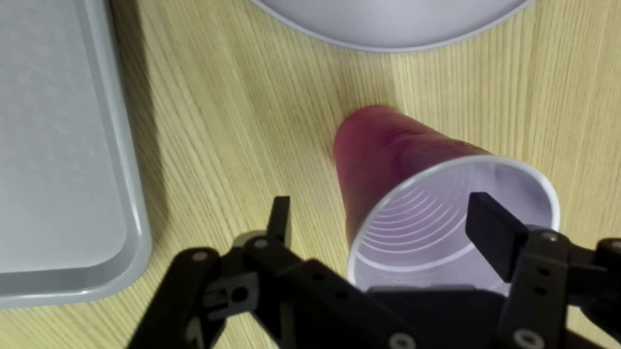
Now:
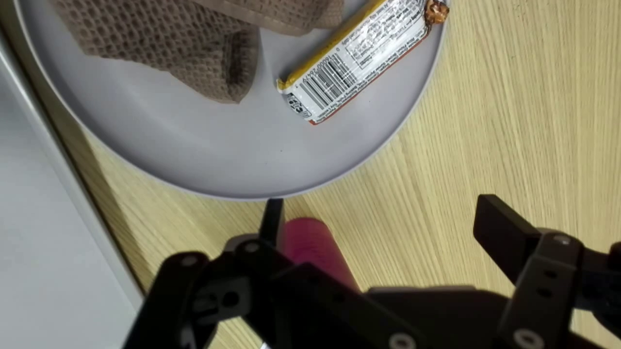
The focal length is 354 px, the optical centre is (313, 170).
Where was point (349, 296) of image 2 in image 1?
on the gripper
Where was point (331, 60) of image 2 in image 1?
out of view
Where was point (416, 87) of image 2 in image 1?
out of view
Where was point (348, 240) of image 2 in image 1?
hidden
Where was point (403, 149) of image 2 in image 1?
[534, 30]
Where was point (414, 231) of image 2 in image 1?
hidden
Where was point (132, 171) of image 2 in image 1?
out of view
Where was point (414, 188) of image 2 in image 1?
[527, 96]
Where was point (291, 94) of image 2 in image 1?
out of view
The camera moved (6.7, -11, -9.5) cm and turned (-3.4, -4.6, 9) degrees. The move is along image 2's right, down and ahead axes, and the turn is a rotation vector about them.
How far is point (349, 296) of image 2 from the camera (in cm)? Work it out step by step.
In image 1: it moves with the camera, so can't triangulate
Depth by eye: about 8.2 cm
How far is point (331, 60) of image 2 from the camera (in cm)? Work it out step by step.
In image 1: out of view, so can't triangulate
Depth by eye: about 23.0 cm
